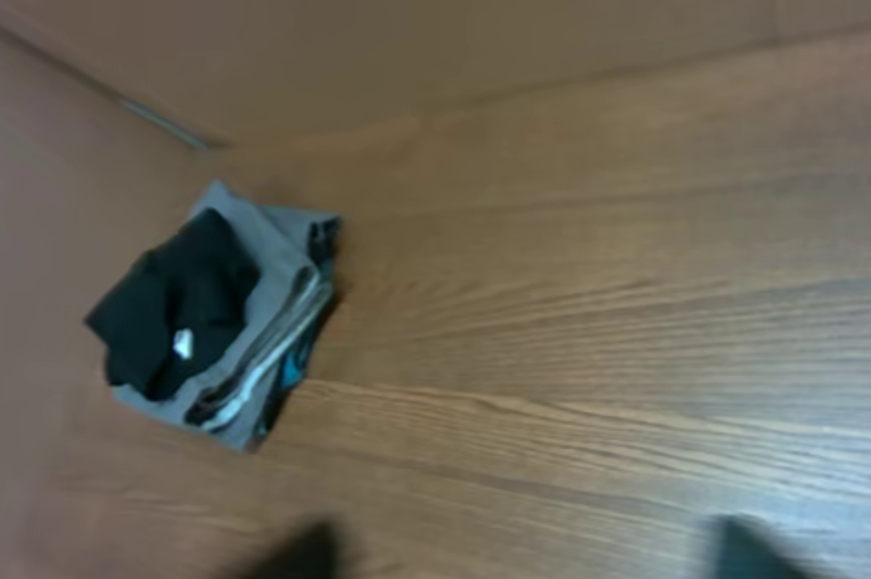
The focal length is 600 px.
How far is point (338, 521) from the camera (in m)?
0.590
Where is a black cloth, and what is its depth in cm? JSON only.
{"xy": [186, 286], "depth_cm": 66.1}
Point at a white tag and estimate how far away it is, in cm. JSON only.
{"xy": [182, 345], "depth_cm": 65.9}
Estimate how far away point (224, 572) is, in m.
0.631
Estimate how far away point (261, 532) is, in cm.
63.0
